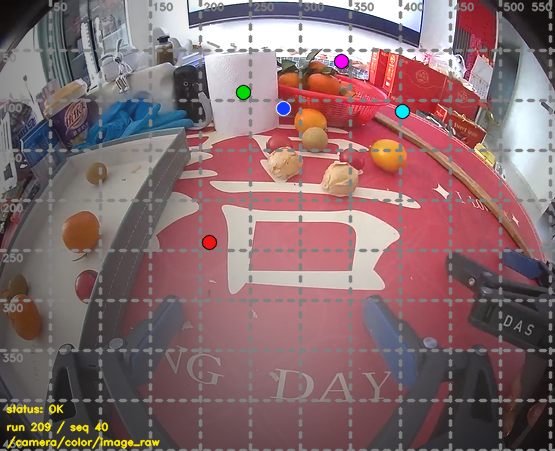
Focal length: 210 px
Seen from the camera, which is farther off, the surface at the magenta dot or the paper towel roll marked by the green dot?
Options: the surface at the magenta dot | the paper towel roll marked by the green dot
the surface at the magenta dot

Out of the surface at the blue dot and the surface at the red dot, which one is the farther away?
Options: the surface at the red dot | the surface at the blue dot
the surface at the blue dot

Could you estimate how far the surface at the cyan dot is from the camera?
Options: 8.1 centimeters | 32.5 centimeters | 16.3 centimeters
32.5 centimeters

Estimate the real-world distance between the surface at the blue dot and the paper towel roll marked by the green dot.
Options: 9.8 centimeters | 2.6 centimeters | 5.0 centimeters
9.8 centimeters

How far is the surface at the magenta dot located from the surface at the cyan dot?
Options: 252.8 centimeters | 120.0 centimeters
120.0 centimeters

